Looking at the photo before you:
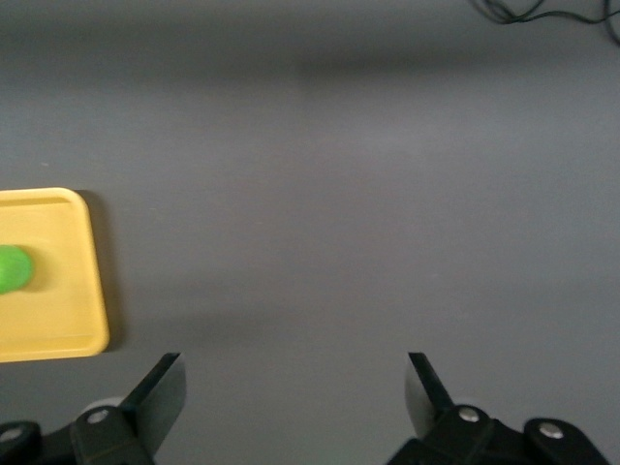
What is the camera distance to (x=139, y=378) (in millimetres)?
615

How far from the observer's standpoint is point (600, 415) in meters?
0.645

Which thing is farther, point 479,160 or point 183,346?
point 183,346

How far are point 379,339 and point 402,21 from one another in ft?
1.595

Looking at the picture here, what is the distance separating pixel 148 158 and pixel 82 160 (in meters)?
0.099

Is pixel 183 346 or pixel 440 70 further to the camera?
pixel 183 346

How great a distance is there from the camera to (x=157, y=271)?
1.926ft

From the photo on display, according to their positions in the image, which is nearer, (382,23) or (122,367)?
(382,23)

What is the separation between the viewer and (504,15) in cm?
53.9

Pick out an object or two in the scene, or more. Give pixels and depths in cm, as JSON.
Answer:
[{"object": "apple", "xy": [13, 268], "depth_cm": 54.1}]

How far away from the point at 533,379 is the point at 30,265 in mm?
837

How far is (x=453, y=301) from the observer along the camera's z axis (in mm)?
606

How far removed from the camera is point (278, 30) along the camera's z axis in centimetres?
53.5

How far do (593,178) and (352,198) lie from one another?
0.379 m

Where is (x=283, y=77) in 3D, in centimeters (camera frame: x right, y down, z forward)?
(-4.2, -22.9, 54.5)

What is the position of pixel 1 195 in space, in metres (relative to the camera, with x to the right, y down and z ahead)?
(-0.456, -0.057, 0.544)

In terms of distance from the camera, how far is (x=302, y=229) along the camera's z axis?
0.581 metres

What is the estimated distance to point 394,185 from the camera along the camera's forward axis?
0.574 m
